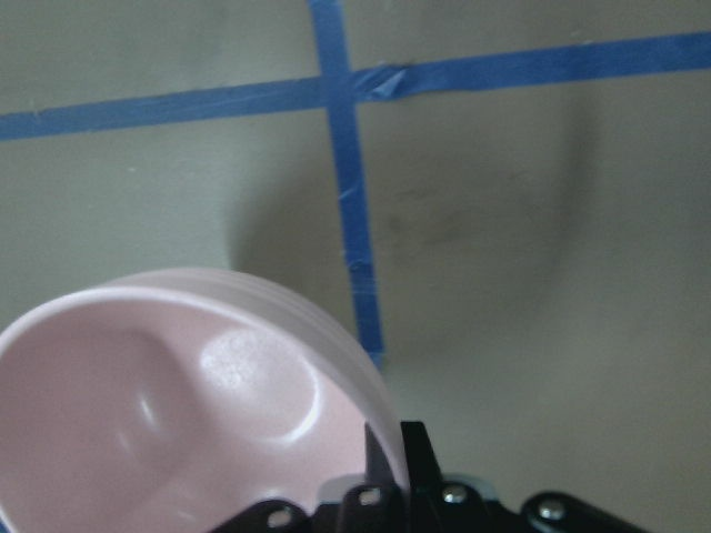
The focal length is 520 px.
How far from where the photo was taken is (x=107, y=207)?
0.674ft

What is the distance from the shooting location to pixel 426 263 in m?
0.19

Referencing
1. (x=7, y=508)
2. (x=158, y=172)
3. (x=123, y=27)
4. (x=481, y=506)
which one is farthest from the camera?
(x=158, y=172)

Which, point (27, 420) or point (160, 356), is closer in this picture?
point (27, 420)

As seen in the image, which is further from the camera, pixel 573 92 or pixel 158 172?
pixel 158 172

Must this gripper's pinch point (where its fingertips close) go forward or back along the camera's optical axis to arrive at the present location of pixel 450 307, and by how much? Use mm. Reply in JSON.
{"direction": "forward", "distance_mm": 31}

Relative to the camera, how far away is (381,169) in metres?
0.18

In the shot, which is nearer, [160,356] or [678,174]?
[678,174]

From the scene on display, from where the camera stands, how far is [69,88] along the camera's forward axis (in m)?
0.19

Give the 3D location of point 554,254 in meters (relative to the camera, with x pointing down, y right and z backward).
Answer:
(-0.005, 0.067, -0.175)

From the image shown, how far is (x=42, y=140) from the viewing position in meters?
0.20

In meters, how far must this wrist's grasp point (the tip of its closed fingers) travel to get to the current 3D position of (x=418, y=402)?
0.05

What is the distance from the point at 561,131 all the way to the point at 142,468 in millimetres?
176

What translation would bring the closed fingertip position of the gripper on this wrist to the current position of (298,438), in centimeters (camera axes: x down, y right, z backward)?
(0.3, -3.3, -2.3)

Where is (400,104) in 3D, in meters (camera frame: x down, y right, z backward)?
(-0.053, 0.014, -0.166)

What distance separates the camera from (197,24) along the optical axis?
16.9 centimetres

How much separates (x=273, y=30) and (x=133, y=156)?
73 millimetres

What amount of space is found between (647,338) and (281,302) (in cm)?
12.8

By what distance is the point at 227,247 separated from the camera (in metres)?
0.20

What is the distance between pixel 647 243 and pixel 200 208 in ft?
0.52

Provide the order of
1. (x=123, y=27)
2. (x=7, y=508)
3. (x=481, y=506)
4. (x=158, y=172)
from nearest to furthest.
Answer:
(x=481, y=506) < (x=7, y=508) < (x=123, y=27) < (x=158, y=172)

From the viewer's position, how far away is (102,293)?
13.3cm

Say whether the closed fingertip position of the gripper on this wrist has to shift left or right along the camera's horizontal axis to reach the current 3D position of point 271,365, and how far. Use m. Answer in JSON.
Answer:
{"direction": "left", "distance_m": 0.042}

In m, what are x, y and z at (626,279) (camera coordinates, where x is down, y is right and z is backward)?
(0.004, 0.090, -0.173)

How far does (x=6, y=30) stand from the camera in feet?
0.60

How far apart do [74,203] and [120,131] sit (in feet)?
0.13

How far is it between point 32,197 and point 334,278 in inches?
5.12
